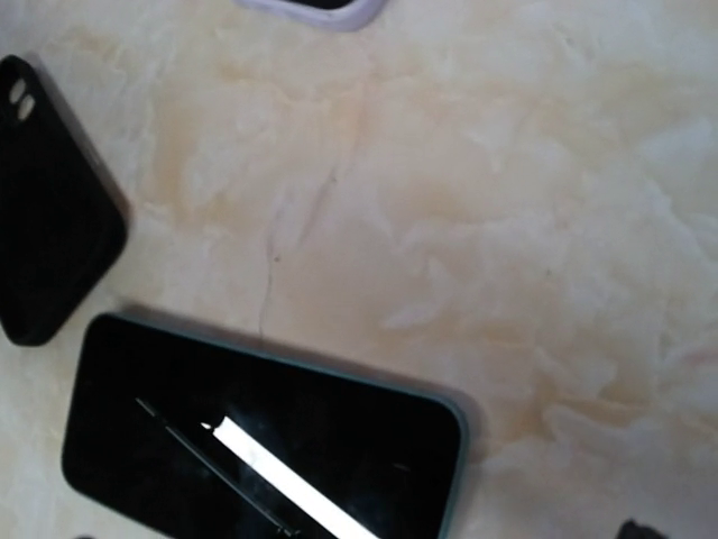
The z-distance from the camera to the point at [686, 139] is 15.5 cm.
Relative to the camera, the point at [348, 374] sits at a depth of 17.7 cm.
Looking through the camera, the point at [24, 177] is about 25.1 cm away.
The Euclidean distance from the point at [686, 139] to the point at [348, 374] measures 12.6 cm.
Of the two, the point at [677, 427] and the point at [468, 126], the farther is the point at [468, 126].
